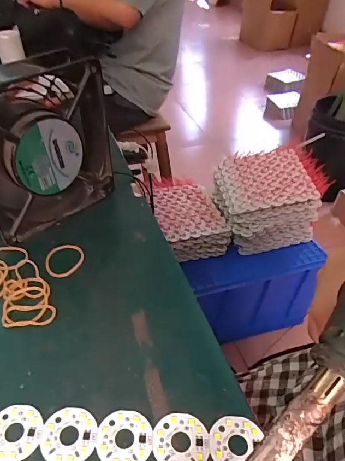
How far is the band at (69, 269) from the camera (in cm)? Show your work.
Edges: (44, 260), (84, 260)
True span ≈ 3.3 cm
Apparent span = 84 − 44 = 40 px
Focal length ≈ 350 px
Distance = focal length × true span ÷ apparent span = 350 × 3.3 ÷ 40 = 28.9 cm
